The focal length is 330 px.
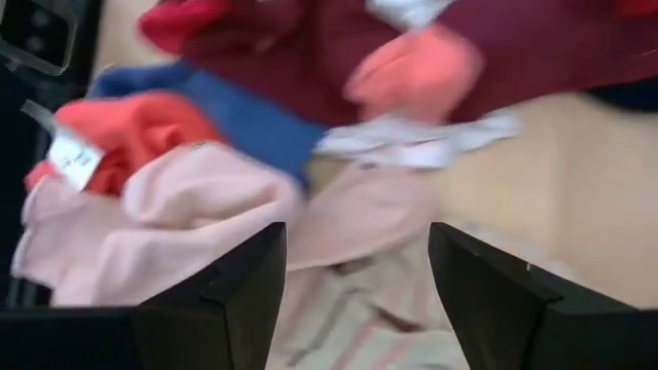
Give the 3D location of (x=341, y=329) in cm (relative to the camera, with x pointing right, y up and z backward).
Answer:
(0.9, -9.8, -22.5)

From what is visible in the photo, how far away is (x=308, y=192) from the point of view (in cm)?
22.5

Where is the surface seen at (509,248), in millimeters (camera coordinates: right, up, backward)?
(117, -41, -214)

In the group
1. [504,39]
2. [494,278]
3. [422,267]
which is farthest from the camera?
[422,267]

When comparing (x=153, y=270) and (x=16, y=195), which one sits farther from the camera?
(x=16, y=195)

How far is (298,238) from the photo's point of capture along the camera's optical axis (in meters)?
0.20

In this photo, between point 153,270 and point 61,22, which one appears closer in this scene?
point 153,270

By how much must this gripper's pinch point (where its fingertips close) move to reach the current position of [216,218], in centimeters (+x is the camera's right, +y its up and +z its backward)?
(-7.0, 0.1, -6.6)

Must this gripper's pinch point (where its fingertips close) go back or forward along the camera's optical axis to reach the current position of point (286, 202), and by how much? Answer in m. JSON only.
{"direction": "forward", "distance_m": 0.056}

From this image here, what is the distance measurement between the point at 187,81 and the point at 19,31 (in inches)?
4.58

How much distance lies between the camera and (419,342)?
0.22 metres

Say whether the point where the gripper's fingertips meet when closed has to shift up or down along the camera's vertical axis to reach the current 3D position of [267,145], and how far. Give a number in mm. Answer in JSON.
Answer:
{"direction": "up", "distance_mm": 42}

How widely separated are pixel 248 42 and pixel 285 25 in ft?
0.07

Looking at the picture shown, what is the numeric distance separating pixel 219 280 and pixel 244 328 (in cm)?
1.1

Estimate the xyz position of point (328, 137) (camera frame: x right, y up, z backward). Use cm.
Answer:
(0.0, 3.0, -20.9)

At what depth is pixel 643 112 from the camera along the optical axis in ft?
0.65

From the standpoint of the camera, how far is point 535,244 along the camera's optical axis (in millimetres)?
213

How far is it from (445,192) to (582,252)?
3.63 inches

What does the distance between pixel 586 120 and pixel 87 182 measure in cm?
31.1

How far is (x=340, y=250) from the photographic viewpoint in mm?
193

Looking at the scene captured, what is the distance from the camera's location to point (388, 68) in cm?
17.9

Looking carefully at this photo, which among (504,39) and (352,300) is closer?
(504,39)

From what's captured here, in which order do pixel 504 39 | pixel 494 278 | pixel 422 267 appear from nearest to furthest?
pixel 494 278 < pixel 504 39 < pixel 422 267

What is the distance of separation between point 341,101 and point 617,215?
18.8 cm

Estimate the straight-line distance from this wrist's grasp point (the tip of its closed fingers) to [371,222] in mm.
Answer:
89

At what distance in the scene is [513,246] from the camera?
0.702ft

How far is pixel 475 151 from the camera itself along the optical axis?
8.69 inches
